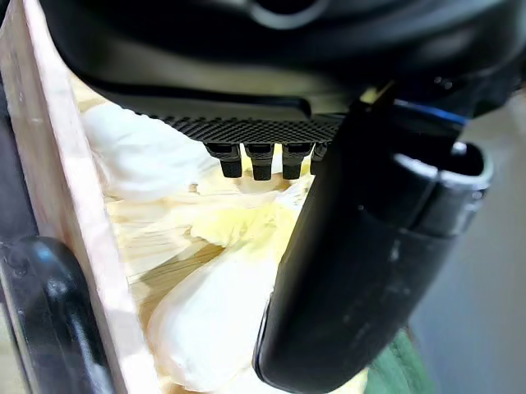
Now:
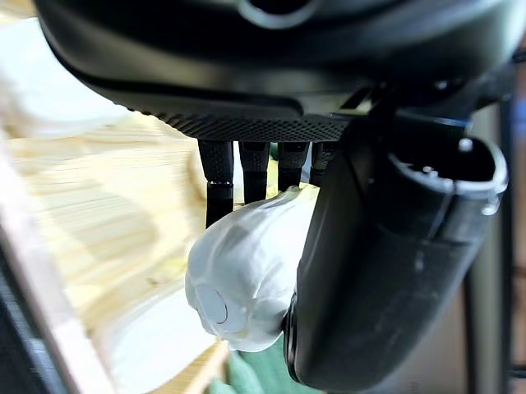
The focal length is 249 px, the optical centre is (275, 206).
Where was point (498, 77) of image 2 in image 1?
on the gripper
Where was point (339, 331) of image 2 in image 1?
on the gripper
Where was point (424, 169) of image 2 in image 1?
on the gripper
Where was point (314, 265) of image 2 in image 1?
on the gripper
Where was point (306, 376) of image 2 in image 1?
on the gripper
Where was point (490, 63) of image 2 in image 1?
on the gripper
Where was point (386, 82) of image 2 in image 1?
on the gripper
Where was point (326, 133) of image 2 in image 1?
on the gripper
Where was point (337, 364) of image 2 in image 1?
on the gripper
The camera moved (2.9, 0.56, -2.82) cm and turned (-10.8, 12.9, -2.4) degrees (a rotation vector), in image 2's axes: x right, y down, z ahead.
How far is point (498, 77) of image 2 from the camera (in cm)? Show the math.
Same point in image 1: it moves with the camera, so can't triangulate
Estimated depth ≈ 4.5 cm
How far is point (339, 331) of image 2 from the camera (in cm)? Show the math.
Same point in image 1: it moves with the camera, so can't triangulate
Estimated depth ≈ 5.8 cm
